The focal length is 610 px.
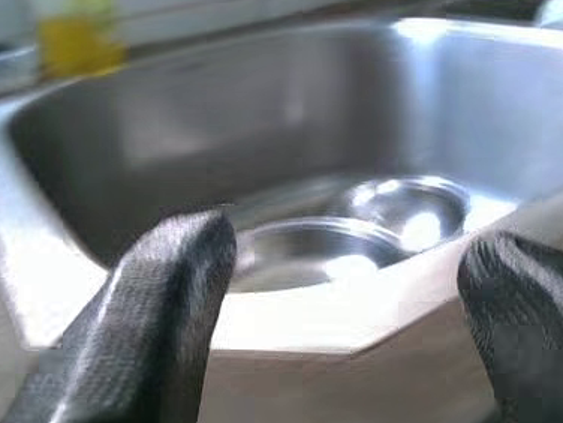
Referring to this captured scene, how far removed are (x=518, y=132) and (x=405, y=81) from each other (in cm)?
14.2

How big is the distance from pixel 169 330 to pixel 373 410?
0.332 ft

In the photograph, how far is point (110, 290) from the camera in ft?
0.242

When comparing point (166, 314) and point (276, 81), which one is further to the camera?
point (276, 81)

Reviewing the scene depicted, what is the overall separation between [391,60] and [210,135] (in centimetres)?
21.6

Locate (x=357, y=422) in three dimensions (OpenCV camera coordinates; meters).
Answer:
(0.019, 0.052, 0.153)

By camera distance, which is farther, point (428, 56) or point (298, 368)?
point (428, 56)

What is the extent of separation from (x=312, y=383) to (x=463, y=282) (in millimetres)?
73

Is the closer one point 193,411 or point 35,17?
point 193,411

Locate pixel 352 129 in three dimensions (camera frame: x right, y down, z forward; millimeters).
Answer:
(82, -95, 705)

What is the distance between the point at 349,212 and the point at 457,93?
173 mm

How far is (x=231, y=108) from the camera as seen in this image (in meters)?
0.666

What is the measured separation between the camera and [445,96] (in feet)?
2.108

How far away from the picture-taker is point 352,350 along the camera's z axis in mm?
175

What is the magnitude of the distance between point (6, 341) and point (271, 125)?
0.513 metres

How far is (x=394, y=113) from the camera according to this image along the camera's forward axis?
2.242ft

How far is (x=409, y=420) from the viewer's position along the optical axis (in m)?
0.151

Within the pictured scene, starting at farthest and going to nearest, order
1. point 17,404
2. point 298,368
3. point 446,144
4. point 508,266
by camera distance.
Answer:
point 446,144 → point 298,368 → point 508,266 → point 17,404

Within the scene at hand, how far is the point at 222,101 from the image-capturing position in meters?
0.659

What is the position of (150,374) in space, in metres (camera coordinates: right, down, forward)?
(-0.013, 0.017, 0.064)

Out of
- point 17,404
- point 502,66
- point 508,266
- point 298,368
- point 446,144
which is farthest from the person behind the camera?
point 446,144

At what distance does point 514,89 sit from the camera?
0.575 meters

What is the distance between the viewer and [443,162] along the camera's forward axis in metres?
0.669
